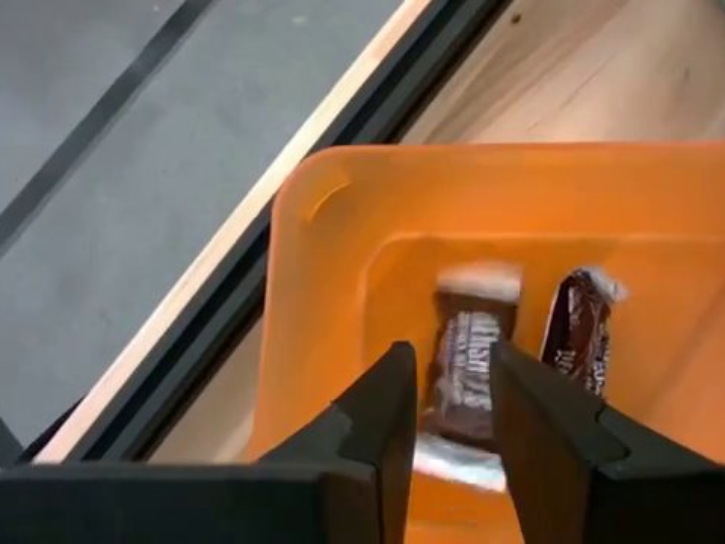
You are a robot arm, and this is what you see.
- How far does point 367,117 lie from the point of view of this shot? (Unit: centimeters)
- Close to 19.6 cm.
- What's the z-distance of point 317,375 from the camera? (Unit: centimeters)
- Roughly 17.0 cm.
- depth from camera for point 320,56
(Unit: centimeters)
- Approximately 125.6 cm.
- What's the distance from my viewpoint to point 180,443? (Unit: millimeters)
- Estimated at 208 mm.
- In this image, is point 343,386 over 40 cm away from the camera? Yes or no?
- No.
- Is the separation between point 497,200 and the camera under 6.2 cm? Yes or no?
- No.
